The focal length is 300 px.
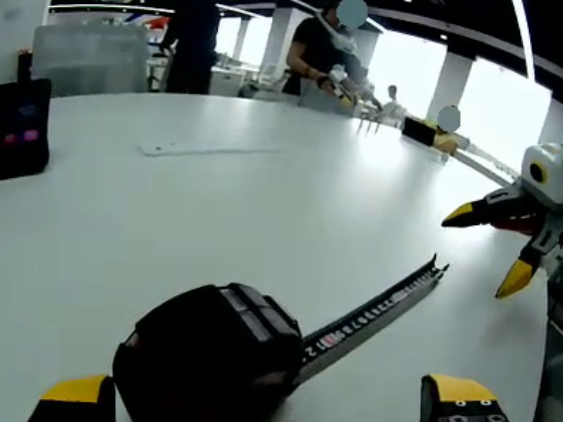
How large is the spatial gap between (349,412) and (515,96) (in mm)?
5524

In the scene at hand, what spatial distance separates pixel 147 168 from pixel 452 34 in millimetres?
5936

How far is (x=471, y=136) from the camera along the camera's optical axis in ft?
14.242

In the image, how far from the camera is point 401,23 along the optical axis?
187.11 inches

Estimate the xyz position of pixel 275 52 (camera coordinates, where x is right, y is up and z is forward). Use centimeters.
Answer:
(-11.0, 331.1, 564.7)

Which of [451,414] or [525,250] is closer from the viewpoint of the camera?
[451,414]

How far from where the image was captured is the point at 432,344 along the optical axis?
23.1 cm

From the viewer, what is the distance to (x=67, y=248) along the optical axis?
0.718 feet

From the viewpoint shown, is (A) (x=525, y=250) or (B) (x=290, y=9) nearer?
(A) (x=525, y=250)

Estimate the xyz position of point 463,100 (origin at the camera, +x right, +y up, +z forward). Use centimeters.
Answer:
(316.4, 200.9, 432.9)

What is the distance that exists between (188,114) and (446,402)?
2.599 feet

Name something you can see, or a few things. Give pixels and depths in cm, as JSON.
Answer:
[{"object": "black numbered blade", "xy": [372, 317], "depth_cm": 23.0}]

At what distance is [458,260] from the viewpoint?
15.71 inches

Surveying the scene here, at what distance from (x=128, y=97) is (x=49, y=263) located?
80.3 cm

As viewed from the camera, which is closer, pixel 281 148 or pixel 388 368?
pixel 388 368

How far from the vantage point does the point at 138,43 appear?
0.958 meters

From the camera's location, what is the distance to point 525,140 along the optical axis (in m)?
3.601

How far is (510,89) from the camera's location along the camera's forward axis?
3623mm
